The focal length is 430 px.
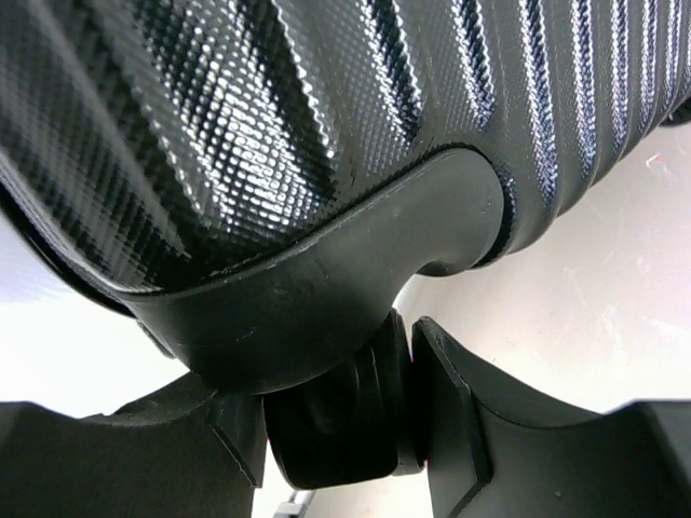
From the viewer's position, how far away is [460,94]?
0.086m

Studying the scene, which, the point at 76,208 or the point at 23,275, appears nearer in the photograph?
the point at 76,208

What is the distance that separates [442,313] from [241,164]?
383 mm

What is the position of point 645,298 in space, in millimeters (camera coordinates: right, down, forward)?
(216, 25, 311)

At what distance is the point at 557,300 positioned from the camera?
35.4 cm

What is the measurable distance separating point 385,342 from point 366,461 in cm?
3.2

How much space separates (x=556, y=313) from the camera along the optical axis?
351mm

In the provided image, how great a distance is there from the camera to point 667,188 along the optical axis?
1.091ft

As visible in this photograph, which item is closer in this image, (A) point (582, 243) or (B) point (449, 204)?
(B) point (449, 204)

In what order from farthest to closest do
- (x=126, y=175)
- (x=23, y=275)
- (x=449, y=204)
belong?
(x=23, y=275) → (x=449, y=204) → (x=126, y=175)

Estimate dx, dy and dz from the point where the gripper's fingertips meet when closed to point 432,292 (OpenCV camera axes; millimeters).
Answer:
(83, 8, 286)

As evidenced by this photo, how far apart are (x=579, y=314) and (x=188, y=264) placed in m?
0.343

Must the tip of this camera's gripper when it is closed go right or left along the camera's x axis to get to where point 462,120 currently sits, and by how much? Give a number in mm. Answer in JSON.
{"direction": "right", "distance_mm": 26}

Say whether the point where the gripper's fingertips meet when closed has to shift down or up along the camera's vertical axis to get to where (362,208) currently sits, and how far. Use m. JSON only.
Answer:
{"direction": "up", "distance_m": 0.032}

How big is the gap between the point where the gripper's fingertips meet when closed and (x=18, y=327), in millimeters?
179

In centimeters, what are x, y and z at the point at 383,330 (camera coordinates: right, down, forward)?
(0.8, 1.7, 10.8)

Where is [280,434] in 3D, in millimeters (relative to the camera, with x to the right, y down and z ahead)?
(-19, 44, 111)

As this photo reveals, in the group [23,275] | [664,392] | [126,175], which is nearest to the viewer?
[126,175]

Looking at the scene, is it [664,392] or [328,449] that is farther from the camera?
[664,392]

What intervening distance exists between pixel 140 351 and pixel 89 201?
21.8cm

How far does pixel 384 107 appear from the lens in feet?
0.248

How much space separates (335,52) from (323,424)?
0.086 metres

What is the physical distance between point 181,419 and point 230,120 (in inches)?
1.77

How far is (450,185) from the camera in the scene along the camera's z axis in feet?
0.302

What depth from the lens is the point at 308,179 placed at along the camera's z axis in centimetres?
7.0

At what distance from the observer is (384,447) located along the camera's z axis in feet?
0.356

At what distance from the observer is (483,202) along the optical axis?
101 mm
